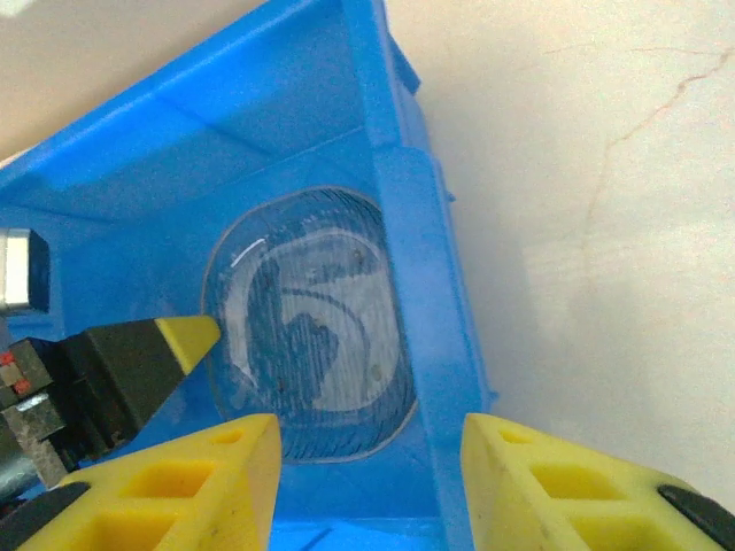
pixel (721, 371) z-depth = 7 inches
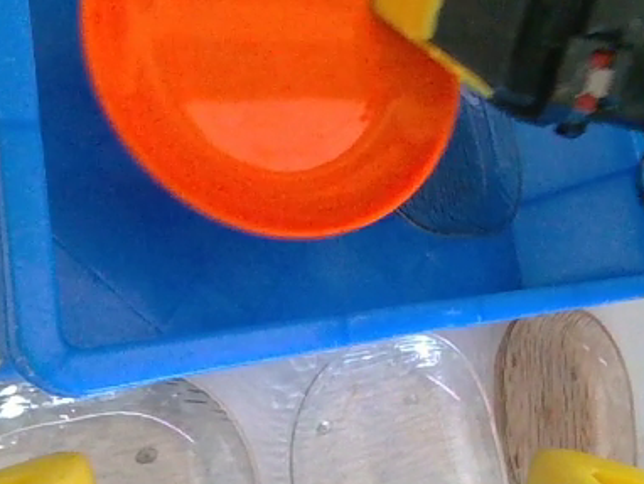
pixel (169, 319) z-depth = 11 inches
